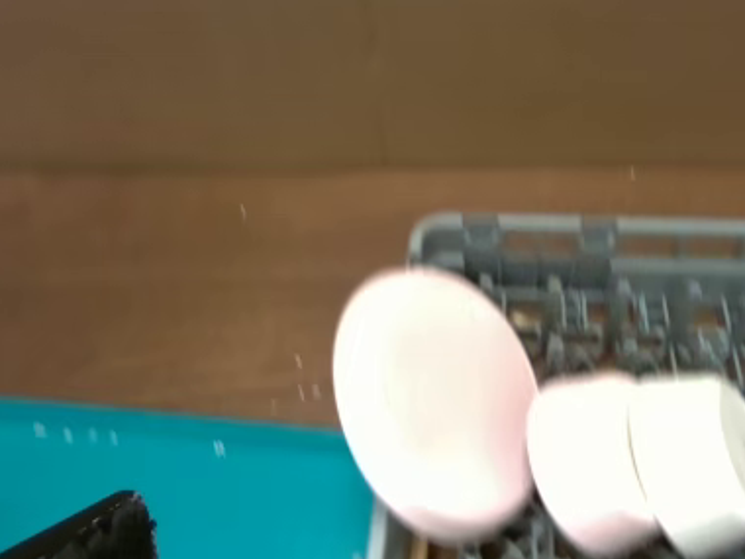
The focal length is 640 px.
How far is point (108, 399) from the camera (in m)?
0.554
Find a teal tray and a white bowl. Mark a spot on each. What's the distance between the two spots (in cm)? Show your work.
Teal tray: at (251, 487), depth ≈ 49.6 cm
White bowl: at (434, 385), depth ≈ 39.5 cm
Gap in the image plane ≈ 17.4 cm
Depth gap = 49.6 − 39.5 = 10.1 cm
Straight-line distance = √(gap in the image plane² + depth gap²) = √(17.4² + 10.1²) = 20.1 cm
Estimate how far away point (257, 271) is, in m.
0.636
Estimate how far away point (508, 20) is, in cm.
57.8
